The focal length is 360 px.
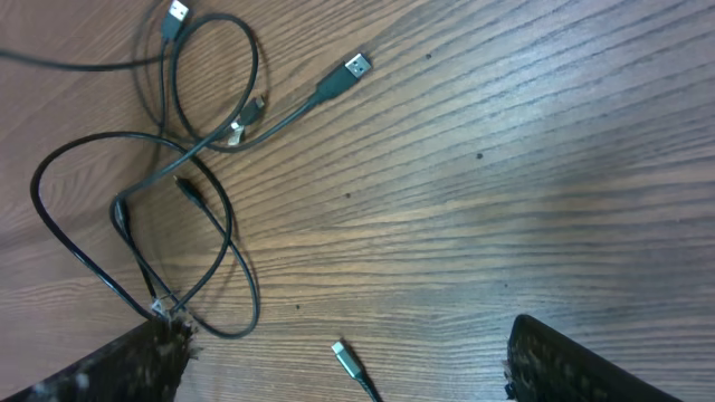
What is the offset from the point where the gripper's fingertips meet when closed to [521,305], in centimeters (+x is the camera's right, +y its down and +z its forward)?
(10.0, 2.9, 12.1)

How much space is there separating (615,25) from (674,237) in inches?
4.28

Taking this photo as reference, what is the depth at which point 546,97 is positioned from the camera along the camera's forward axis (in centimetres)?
19.3

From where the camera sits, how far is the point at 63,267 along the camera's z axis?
1.554ft

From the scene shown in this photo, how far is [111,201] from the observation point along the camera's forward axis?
0.397m

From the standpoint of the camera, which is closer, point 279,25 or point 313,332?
point 279,25

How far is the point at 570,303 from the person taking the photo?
0.204 meters

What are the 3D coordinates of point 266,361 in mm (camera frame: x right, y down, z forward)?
(-79, 145, 324)

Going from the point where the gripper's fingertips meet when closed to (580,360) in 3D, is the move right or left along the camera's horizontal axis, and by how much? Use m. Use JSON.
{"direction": "right", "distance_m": 0.043}

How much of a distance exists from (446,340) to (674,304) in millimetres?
124

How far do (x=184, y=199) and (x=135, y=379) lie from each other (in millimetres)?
296

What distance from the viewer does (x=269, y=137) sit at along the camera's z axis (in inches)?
11.13

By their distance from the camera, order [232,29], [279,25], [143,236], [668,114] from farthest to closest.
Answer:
[143,236]
[232,29]
[279,25]
[668,114]

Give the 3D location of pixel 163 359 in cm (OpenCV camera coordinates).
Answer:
(-4.1, 3.4, 7.7)

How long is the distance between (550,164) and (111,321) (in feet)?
1.641

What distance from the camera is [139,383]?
0.233ft

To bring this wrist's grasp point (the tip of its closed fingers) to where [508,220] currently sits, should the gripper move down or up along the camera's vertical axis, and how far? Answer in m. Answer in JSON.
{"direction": "up", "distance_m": 0.022}

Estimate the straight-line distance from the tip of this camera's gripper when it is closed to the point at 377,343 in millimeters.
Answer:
188

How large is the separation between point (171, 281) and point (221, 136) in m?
0.170

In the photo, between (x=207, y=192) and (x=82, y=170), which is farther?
(x=82, y=170)

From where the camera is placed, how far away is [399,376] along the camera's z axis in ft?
0.865

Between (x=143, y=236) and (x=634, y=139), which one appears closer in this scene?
(x=634, y=139)

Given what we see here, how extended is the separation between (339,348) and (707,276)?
22.6 cm

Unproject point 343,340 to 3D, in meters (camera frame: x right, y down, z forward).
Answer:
(-0.008, 0.109, 0.281)

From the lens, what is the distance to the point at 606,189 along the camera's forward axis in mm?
188

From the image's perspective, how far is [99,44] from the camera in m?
0.364

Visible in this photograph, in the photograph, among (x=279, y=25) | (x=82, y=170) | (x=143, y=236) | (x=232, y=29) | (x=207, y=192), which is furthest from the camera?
(x=82, y=170)
